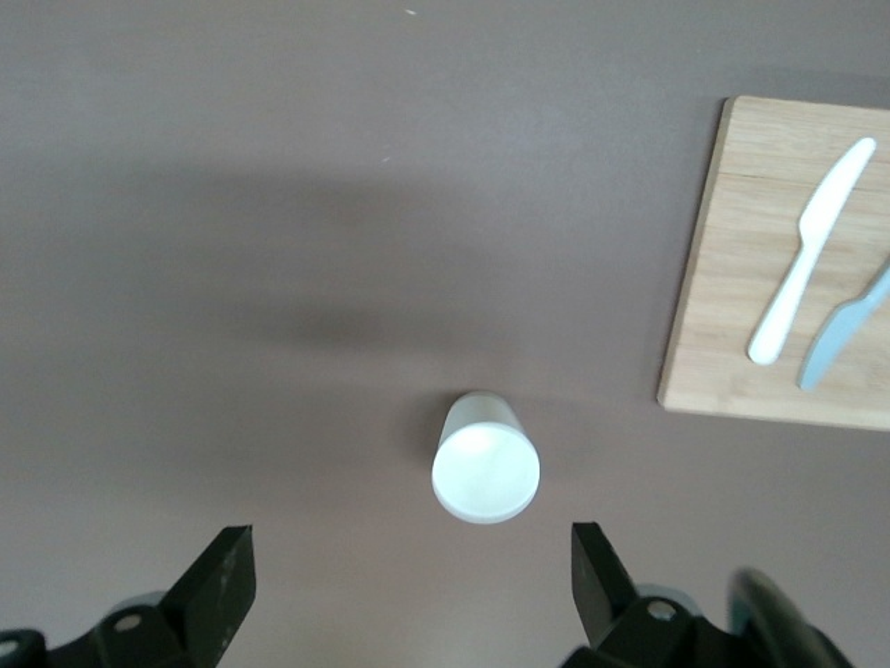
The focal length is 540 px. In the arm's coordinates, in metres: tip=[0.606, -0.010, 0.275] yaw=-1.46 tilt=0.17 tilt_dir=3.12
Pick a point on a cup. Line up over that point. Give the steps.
Cup: at (487, 466)
Where the gripper would land: (438, 312)
Gap right in the image ≈ 0.034 m
Gap up in the image ≈ -0.090 m
Image right, in the arm's axes = (cos(yaw), sin(yaw)) = (cos(-1.46), sin(-1.46)) = (0.111, -0.994)
Image up, in the arm's axes = (-sin(yaw), cos(yaw)) = (0.994, 0.111)
Move = gap right × image right + gap up × image up = 0.034 × (0.111, -0.994) + (-0.090) × (0.994, 0.111) = (-0.086, -0.044) m
New position = tip + move = (0.606, -0.010) + (-0.086, -0.044) = (0.520, -0.054) m
Length of the move = √((-0.086)² + (-0.044)²) = 0.097 m
Lined up to begin with (within 0.02 m)? 0.097 ≥ 0.02, so no
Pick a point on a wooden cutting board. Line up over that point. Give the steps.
Wooden cutting board: at (776, 146)
Where the gripper would land: (438, 312)
Gap right in the image ≈ 0.243 m
Gap up in the image ≈ 0.123 m
Image right, in the arm's axes = (cos(yaw), sin(yaw)) = (cos(-1.46), sin(-1.46)) = (0.111, -0.994)
Image up, in the arm's axes = (-sin(yaw), cos(yaw)) = (0.994, 0.111)
Move = gap right × image right + gap up × image up = 0.243 × (0.111, -0.994) + 0.123 × (0.994, 0.111) = (0.149, -0.228) m
New position = tip + move = (0.606, -0.010) + (0.149, -0.228) = (0.755, -0.238) m
Length of the move = √(0.149² + (-0.228)²) = 0.272 m
Lined up to begin with (within 0.02 m)? 0.272 ≥ 0.02, so no
